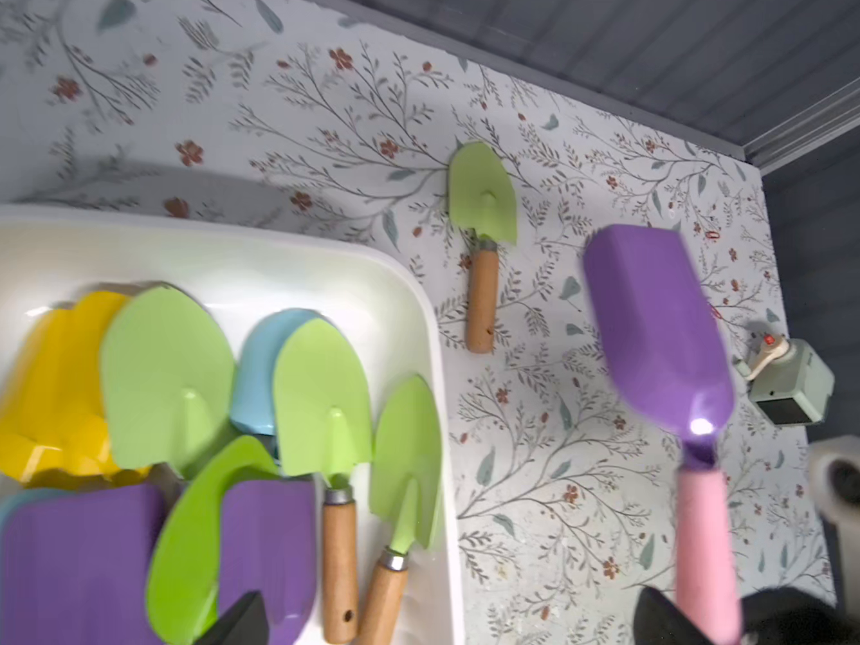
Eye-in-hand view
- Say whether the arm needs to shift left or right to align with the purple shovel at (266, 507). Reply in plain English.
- Relative to the gripper, the purple shovel at (266, 507) is on the left.
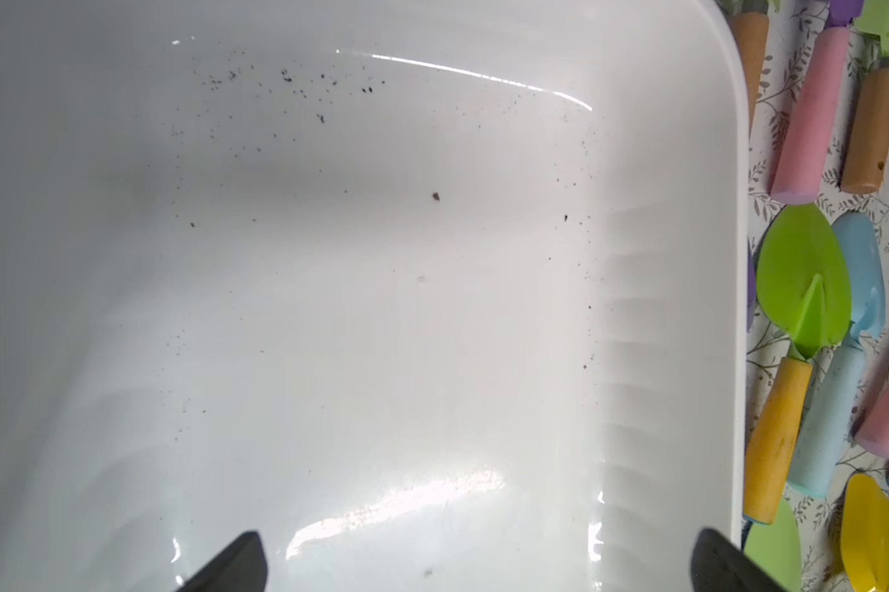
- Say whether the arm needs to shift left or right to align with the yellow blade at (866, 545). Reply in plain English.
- Relative to the gripper, the yellow blade at (866, 545) is on the right.
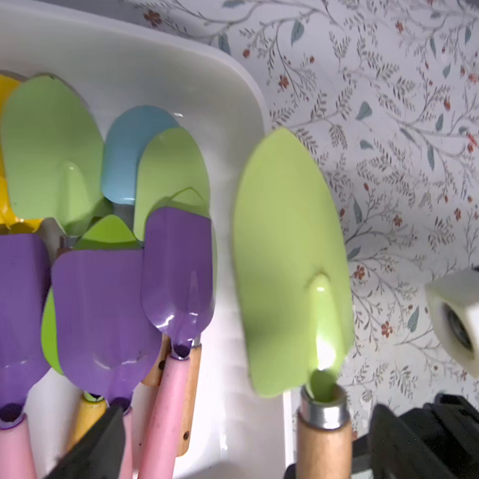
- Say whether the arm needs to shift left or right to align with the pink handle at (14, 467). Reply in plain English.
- Relative to the gripper, the pink handle at (14, 467) is on the left.
